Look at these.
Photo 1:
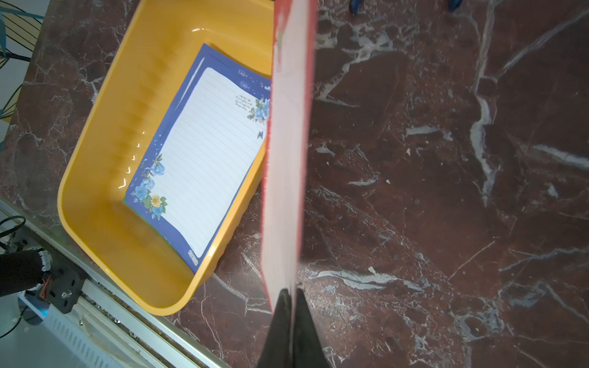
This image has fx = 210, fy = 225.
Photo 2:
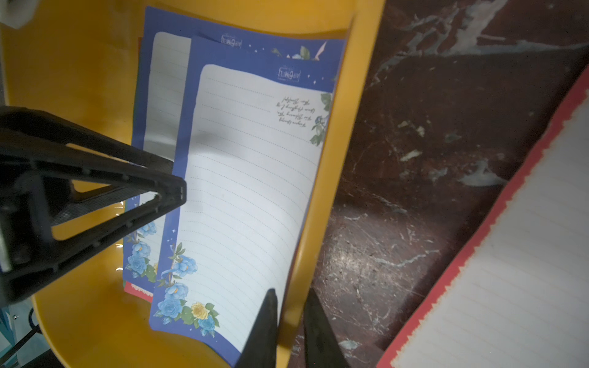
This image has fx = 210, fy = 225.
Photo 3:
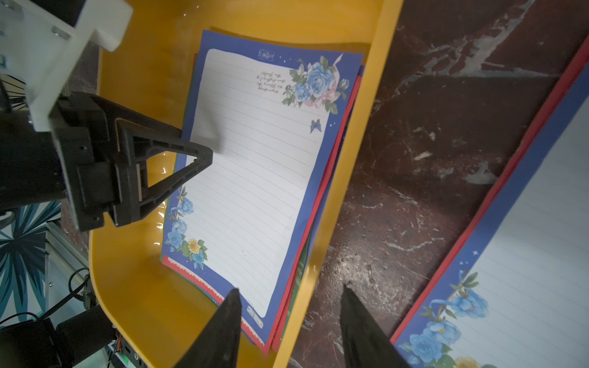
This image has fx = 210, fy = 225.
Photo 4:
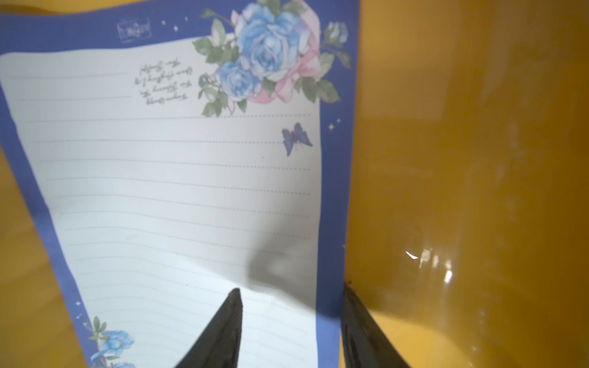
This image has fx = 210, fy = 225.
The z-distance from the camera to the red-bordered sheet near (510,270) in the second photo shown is 4.4 inches.
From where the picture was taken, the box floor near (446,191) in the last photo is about 2.8 inches away.
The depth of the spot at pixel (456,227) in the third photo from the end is 4.7 inches.
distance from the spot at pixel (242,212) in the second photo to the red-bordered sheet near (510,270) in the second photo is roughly 6.5 inches
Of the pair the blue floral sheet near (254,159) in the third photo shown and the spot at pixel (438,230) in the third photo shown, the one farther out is the blue floral sheet near (254,159) in the third photo shown.
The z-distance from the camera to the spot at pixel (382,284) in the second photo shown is 5.6 inches.
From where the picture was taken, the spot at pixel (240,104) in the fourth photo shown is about 3.1 inches away.
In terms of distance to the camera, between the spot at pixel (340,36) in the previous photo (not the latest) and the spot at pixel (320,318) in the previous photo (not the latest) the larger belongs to the spot at pixel (320,318) in the previous photo (not the latest).
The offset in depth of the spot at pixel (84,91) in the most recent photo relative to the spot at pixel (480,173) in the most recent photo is 1.0 inches.
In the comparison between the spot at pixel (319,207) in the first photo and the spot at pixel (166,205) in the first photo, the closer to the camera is the spot at pixel (319,207) in the first photo.
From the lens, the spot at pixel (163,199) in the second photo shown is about 4.7 inches away.
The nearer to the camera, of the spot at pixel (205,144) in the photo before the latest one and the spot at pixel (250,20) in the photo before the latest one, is the spot at pixel (250,20) in the photo before the latest one.
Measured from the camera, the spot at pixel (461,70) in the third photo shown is 5.3 inches away.
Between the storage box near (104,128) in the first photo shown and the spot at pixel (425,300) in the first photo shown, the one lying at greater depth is the storage box near (104,128) in the first photo shown.
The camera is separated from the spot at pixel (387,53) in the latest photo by 2.5 inches.
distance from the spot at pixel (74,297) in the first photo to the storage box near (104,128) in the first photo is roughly 11.0 inches
